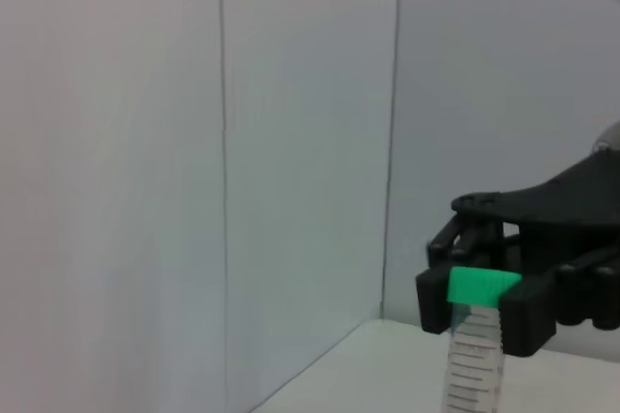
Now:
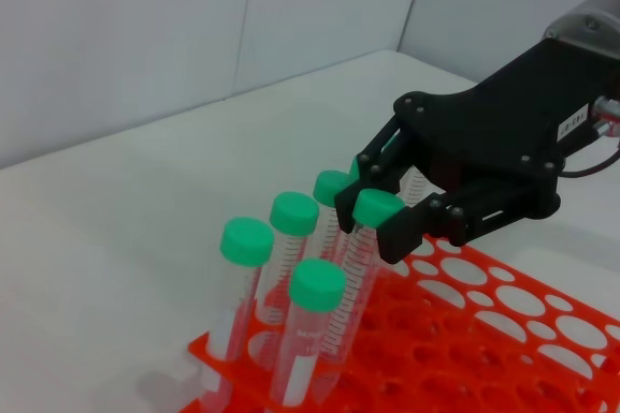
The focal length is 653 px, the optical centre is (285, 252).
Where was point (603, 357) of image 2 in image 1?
out of view
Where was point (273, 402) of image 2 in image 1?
out of view
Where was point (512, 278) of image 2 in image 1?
out of view
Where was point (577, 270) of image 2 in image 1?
out of view
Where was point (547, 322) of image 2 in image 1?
out of view
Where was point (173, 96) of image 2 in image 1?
out of view
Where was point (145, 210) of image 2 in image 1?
out of view
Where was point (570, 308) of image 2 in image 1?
out of view
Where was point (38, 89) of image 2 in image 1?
out of view
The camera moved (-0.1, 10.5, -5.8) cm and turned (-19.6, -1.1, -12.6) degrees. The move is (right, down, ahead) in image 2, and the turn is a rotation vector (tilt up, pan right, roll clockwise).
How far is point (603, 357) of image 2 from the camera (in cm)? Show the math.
In image 1: out of view, so can't triangulate
Depth by eye ≈ 38.6 cm
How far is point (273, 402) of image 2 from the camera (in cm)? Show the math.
In image 1: out of view, so can't triangulate
Depth by eye ≈ 26.8 cm
